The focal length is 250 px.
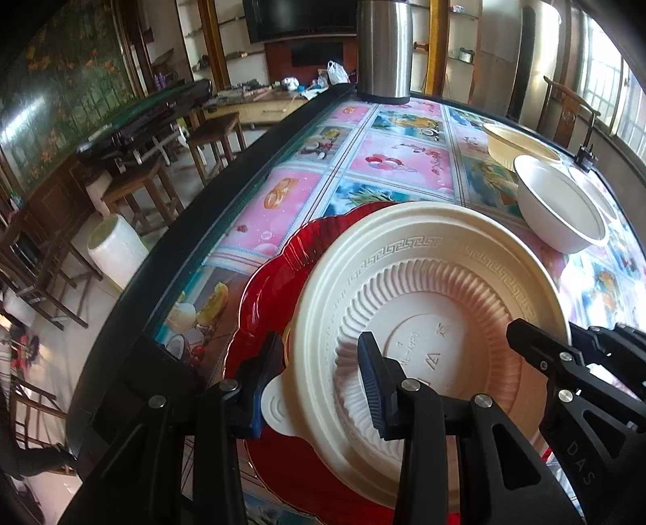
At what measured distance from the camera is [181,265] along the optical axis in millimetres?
198

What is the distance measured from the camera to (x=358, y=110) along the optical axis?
0.392 m

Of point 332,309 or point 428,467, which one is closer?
point 428,467

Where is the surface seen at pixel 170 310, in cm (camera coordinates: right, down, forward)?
(-12.0, 2.9, 17.3)

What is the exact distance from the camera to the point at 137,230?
1.229 m

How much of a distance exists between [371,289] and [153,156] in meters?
1.546

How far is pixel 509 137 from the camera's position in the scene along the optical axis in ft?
0.927

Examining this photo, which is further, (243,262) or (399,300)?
(243,262)

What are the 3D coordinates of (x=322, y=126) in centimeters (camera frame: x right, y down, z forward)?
(0.3, -23.1, 34.2)

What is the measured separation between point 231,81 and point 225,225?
113.73 inches

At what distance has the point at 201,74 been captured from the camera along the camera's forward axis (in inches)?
73.41

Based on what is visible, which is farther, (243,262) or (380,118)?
(380,118)

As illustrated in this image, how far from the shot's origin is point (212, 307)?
0.566 feet

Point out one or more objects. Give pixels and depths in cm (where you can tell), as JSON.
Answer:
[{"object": "large white bowl", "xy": [521, 145]}, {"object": "plates", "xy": [561, 210]}, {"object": "cream ribbed plastic plate", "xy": [436, 291], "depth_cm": 13.9}, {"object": "counter", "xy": [407, 161], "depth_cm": 27.6}, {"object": "red scalloped plastic plate", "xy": [275, 275], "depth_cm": 13.8}]

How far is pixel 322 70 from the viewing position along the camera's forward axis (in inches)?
67.39

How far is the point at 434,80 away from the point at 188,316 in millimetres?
2380

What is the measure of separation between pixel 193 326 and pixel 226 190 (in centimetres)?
16.3

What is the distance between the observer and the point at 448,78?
140.5 cm
